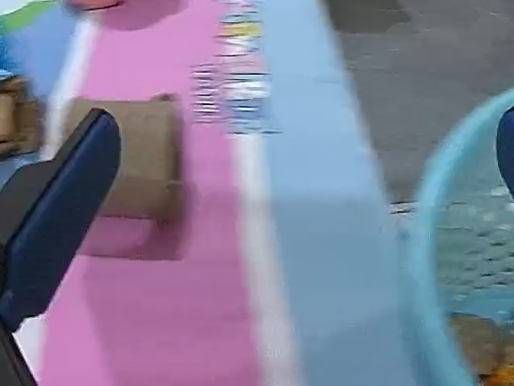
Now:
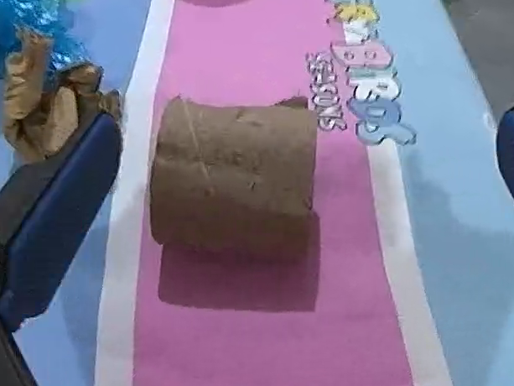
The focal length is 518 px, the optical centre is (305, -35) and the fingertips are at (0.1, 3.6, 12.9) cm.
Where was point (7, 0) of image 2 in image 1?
out of view
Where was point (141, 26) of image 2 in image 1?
[68, 48]
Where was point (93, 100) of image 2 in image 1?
[26, 104]
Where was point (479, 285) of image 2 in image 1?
[325, 243]
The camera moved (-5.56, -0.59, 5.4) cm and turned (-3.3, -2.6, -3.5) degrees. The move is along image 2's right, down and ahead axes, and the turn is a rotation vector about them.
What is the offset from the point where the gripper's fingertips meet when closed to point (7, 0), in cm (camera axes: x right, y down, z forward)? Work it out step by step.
In image 1: out of view, so can't triangulate
Estimated depth ≈ 20.8 cm
Right of the camera ≈ -13.6 cm
Down from the camera ≈ 1.6 cm
Offset = (right, down, depth) − fingertips = (-13.6, 1.6, 20.8) − (0.1, 3.6, 12.9) = (-13.7, -2.0, 7.9) cm
Is that point where the fingertips would close? no
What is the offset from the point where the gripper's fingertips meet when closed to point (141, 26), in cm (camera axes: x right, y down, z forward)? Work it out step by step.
In image 1: (68, 48)
Lens distortion: too large to triangulate
Estimated depth ≈ 26.9 cm
Right of the camera ≈ -8.9 cm
Down from the camera ≈ 3.3 cm
Offset = (right, down, depth) − fingertips = (-8.9, 3.3, 26.9) − (0.1, 3.6, 12.9) = (-9.0, -0.3, 14.0) cm
Is that point where the fingertips would close? no
